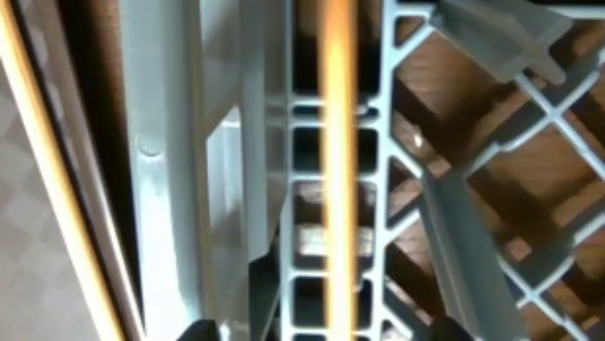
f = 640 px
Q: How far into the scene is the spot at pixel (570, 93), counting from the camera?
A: The camera sees the spot at pixel (570, 93) at a depth of 0.161m.
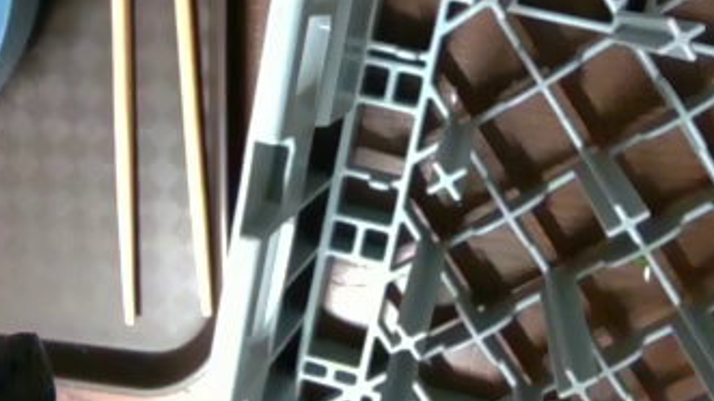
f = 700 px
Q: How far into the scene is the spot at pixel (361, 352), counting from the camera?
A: The camera sees the spot at pixel (361, 352) at a depth of 0.323m.
